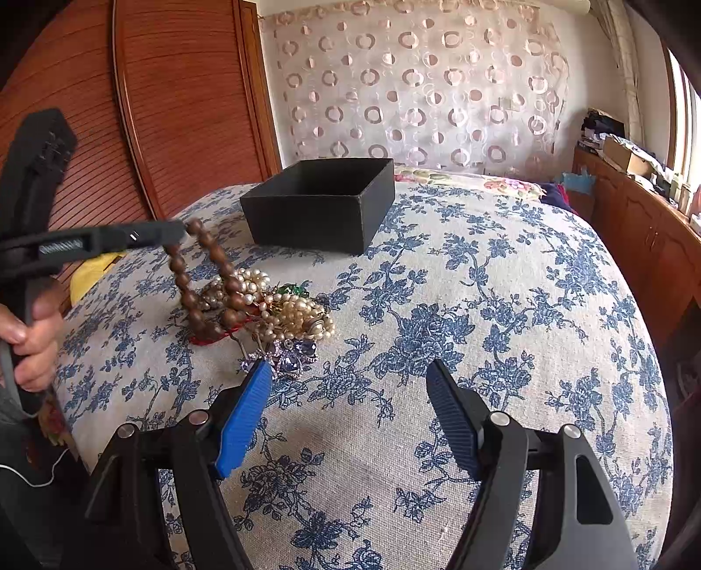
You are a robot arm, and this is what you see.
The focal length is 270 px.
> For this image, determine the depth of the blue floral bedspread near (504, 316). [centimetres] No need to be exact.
about 17 centimetres
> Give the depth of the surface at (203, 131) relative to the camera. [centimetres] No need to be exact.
about 87 centimetres
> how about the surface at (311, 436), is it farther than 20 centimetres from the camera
no
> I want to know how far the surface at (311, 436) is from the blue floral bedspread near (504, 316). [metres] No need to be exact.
about 0.15 metres
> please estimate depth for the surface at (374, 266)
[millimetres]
about 225 millimetres
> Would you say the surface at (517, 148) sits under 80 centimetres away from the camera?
no
